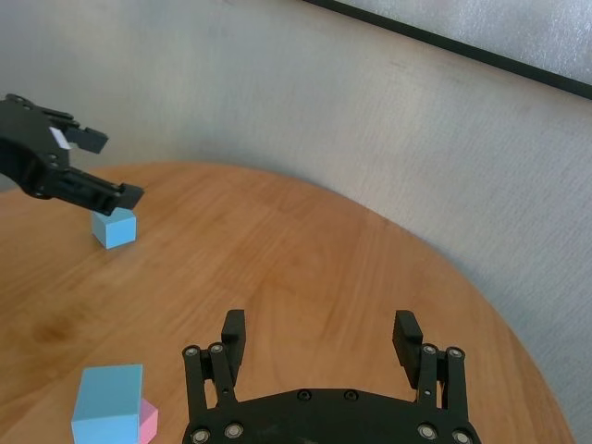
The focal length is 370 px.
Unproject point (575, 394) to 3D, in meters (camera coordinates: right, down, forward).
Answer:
(0.379, 0.231, 0.490)

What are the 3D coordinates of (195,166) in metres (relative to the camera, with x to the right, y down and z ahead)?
(-0.147, -0.085, 0.535)

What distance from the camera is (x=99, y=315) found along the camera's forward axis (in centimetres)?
29.2

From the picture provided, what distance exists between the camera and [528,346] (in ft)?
1.647

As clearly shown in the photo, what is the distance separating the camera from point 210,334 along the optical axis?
0.305 m

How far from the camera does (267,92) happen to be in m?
0.594

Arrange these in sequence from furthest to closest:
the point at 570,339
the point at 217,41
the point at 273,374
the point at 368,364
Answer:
the point at 217,41 → the point at 570,339 → the point at 368,364 → the point at 273,374

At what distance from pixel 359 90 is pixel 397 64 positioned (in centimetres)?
6.1

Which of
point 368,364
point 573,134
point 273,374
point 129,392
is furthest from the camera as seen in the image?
point 573,134

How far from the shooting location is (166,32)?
0.667 metres

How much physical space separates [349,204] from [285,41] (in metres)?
0.264

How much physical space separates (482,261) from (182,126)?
591 millimetres

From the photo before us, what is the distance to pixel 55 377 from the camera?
9.64 inches

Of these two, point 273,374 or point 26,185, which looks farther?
point 273,374

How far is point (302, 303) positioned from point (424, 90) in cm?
31.2

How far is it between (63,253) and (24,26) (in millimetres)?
915

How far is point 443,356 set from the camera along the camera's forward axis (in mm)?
138

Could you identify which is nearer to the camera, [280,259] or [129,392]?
[129,392]

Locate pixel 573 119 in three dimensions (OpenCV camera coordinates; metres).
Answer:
(0.302, -0.113, 0.392)

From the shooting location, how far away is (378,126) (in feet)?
1.683

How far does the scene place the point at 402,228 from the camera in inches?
21.29

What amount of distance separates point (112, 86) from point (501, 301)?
86.5 cm
